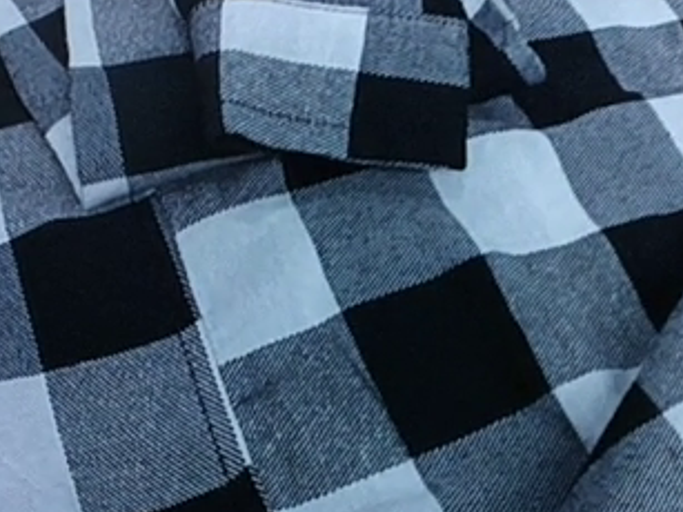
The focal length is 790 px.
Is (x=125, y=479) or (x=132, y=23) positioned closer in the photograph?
(x=125, y=479)

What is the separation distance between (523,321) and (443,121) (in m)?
0.06

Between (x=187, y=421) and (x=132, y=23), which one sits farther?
(x=132, y=23)

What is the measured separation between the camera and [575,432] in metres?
0.18

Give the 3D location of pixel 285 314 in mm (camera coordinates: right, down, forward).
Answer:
(-14, 14, 191)

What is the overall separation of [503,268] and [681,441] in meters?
0.07

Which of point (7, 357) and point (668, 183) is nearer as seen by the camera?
point (7, 357)

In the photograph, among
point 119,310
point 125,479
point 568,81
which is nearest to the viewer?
point 125,479

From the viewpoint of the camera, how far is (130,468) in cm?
16.6

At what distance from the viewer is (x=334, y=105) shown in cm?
20.3

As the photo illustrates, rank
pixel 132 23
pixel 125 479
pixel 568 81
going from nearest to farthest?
pixel 125 479 < pixel 132 23 < pixel 568 81

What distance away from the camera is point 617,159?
22.4 cm

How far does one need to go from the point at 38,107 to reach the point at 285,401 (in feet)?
0.36

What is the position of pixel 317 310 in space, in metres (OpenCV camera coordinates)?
(-0.006, 0.013, 0.193)

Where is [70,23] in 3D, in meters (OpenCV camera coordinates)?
(-0.081, -0.069, 0.217)

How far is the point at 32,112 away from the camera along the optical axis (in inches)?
8.29

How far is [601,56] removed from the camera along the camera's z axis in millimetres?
253

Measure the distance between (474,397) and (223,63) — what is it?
10.0 cm

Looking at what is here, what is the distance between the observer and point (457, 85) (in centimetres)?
20.9

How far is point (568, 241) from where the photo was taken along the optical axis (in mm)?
209

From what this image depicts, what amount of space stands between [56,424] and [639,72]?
8.25 inches

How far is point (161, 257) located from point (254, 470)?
6.1cm

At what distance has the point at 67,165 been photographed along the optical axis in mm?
202
